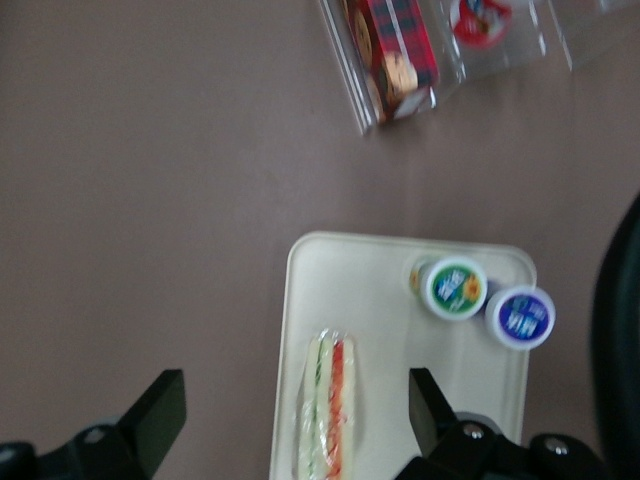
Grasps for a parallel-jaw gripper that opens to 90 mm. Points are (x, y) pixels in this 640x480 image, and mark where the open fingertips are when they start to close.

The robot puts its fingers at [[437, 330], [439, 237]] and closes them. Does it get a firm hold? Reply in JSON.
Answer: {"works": true}

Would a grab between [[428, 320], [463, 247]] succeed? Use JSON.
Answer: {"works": true}

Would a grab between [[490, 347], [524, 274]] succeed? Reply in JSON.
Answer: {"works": true}

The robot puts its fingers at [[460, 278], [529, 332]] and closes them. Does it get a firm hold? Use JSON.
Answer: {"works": false, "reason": "blocked"}

